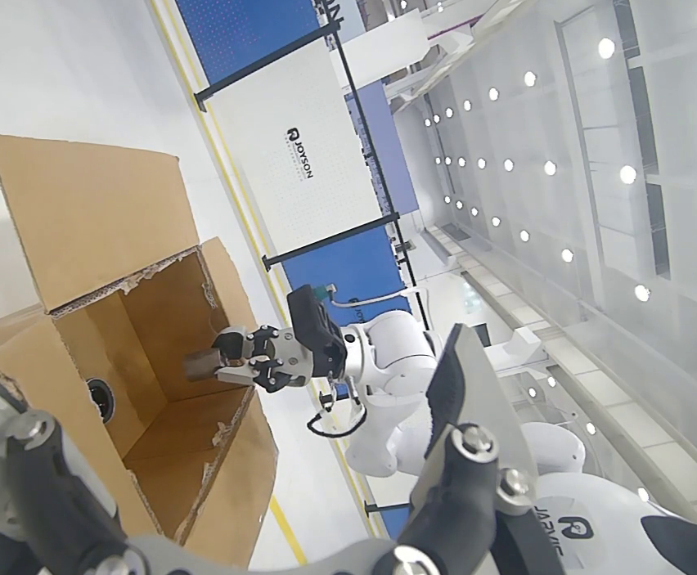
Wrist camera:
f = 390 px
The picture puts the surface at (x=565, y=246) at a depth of 23.3 feet.
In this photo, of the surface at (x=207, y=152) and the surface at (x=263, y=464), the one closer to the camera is the surface at (x=263, y=464).
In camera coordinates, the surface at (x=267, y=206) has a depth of 9.9 feet.
